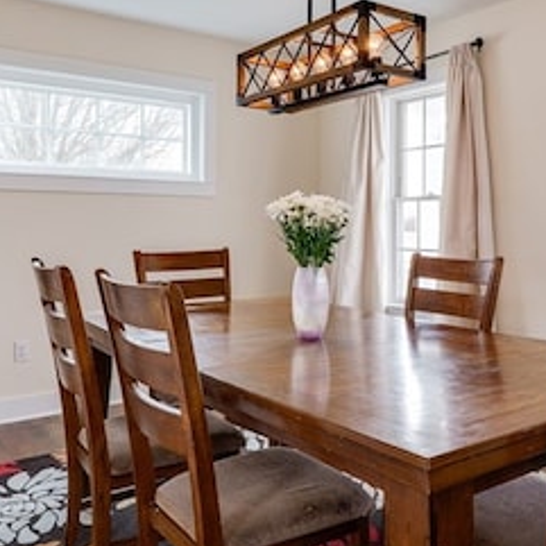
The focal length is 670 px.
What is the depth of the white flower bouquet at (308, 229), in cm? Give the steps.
Endpoints: (267, 212), (350, 212)
Actual size ≈ 27.1 cm
Size in pixels = 350 - 267 = 83 px
Distance = focal length × actual size / size in pixels = 670 × 27.1 / 83 = 218.8 cm
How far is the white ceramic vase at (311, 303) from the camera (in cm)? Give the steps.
Endpoints: (311, 266), (311, 341)
Actual size ≈ 24.3 cm
Size in pixels = 341 - 266 = 75 px
Distance = focal length × actual size / size in pixels = 670 × 24.3 / 75 = 217.1 cm
